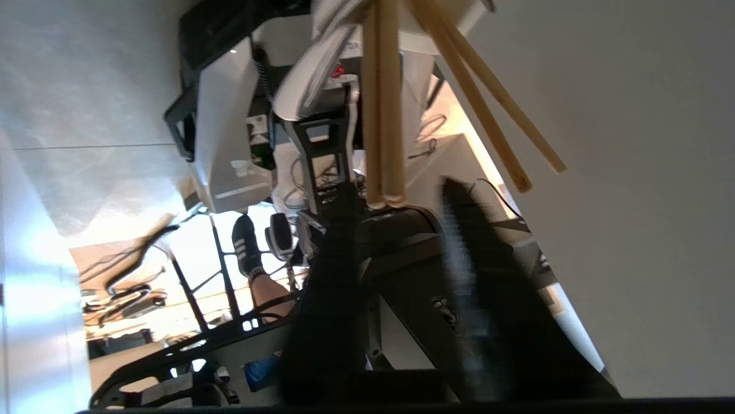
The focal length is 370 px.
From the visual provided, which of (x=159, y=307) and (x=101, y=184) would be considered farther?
(x=159, y=307)

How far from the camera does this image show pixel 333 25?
14.3cm

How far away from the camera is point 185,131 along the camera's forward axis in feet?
2.264

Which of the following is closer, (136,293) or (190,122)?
(190,122)

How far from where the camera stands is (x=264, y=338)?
1.395 ft

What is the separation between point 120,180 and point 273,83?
0.726m

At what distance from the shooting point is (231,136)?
28.22 inches

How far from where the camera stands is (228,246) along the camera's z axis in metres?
1.559

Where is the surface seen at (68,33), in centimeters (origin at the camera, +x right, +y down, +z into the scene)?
(-53.4, -32.2, 66.6)

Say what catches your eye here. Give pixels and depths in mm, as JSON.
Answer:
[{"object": "chopstick", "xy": [383, 115], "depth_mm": 132}]

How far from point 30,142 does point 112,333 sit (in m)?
1.793

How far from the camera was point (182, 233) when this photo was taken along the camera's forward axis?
1.449m

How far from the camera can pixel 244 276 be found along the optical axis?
4.970 ft

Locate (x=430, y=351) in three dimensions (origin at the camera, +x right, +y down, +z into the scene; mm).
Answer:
(72, 154, 413)

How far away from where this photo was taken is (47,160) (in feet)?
2.992

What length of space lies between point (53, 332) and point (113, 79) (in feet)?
1.788

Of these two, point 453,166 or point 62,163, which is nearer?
point 62,163

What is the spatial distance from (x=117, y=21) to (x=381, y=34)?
76.1 cm
